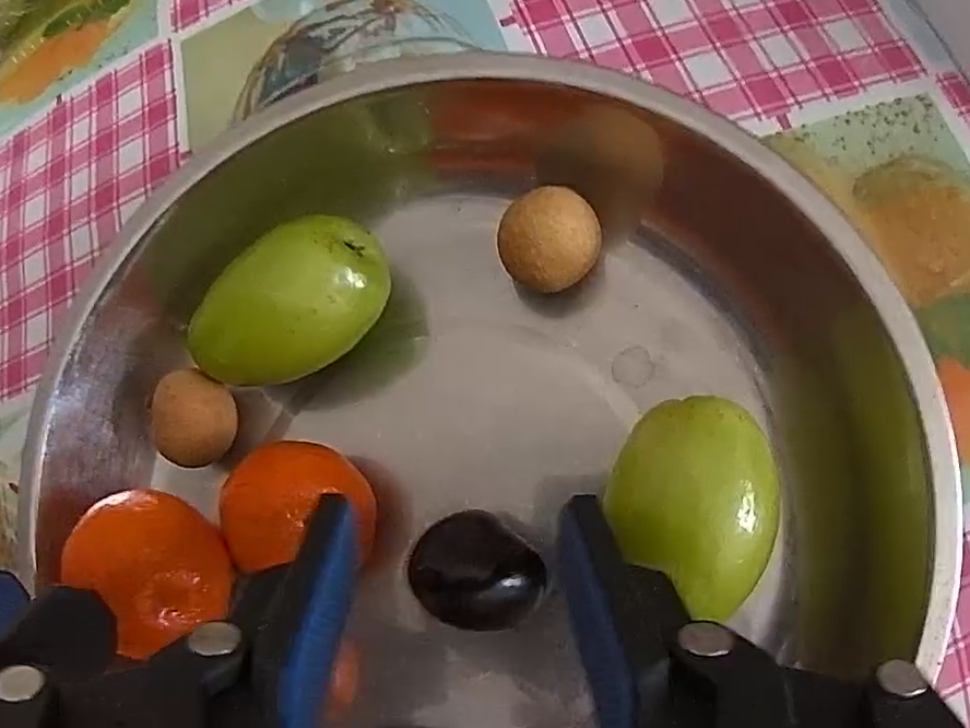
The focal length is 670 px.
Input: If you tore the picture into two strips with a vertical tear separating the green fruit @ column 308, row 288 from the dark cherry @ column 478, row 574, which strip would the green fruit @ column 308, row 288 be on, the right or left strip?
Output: Left
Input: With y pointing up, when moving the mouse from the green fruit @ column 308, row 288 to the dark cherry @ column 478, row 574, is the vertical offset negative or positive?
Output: Negative
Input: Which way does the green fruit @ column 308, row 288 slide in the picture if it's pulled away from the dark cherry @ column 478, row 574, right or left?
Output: Left
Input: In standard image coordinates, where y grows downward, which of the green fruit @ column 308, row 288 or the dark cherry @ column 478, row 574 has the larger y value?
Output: The dark cherry
